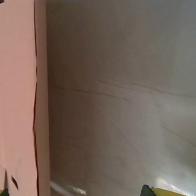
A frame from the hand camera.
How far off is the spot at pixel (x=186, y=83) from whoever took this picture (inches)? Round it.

I'd say 4 inches.

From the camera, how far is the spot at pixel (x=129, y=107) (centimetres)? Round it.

The depth is 12 centimetres.

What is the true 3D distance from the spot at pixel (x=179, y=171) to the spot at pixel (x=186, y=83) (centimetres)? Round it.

Around 4 centimetres, point to point.

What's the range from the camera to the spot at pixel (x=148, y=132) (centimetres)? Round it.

It's roughly 11 centimetres from the lens.

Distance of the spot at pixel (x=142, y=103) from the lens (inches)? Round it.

Somewhere near 4 inches.

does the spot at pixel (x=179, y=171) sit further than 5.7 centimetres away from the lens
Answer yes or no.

Yes.

